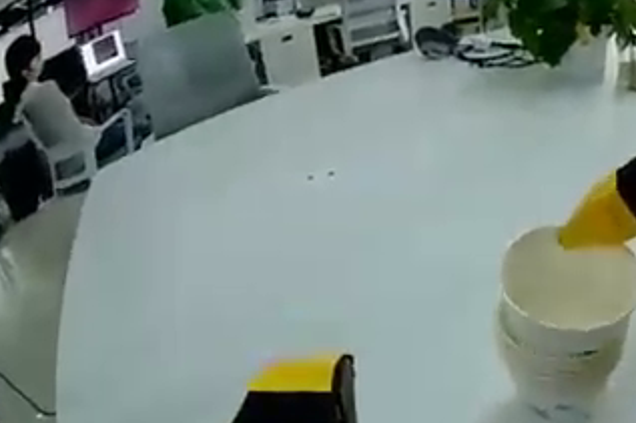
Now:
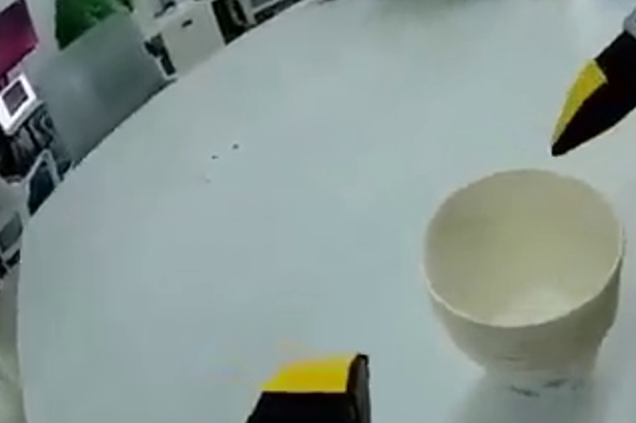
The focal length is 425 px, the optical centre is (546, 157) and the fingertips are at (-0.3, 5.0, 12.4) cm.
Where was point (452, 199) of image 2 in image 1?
[520, 240]
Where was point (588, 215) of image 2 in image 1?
[621, 265]
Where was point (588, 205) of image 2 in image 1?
[622, 258]
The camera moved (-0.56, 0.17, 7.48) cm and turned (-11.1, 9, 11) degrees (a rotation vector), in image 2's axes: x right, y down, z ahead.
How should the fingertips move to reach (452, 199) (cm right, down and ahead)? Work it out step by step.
Match in image 1: (520, 240)
Lens distortion: too large to triangulate
Estimated depth ≈ 16.5 cm
Right of the camera = (x - centre x) · depth / focal length = (452 - 546) · 16.5 / 425 = -3.6 cm
Down from the camera = (y - centre y) · depth / focal length = (199 - 157) · 16.5 / 425 = 1.6 cm
Offset = (right, down, depth) - fingertips = (-3.6, 1.6, 16.5) - (-0.3, 5.0, 12.4) = (-3.3, -3.4, 4.1) cm
Would the fingertips close on that exact spot? no
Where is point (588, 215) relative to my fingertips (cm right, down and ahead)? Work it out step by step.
Match in image 1: (621, 265)
Lens distortion: too large to triangulate
Estimated depth ≈ 16.4 cm
Right of the camera = (x - centre x) · depth / focal length = (588 - 546) · 16.4 / 425 = 1.6 cm
Down from the camera = (y - centre y) · depth / focal length = (215 - 157) · 16.4 / 425 = 2.2 cm
Offset = (right, down, depth) - fingertips = (1.6, 2.2, 16.4) - (-0.3, 5.0, 12.4) = (1.9, -2.8, 4.0) cm
Would the fingertips close on that exact spot? no
